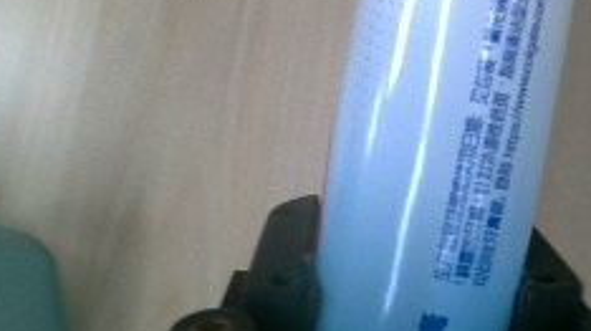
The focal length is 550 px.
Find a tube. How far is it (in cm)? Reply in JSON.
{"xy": [440, 135], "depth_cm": 7.0}
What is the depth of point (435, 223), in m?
0.07
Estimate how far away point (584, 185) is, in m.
0.15
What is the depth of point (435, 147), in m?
0.07
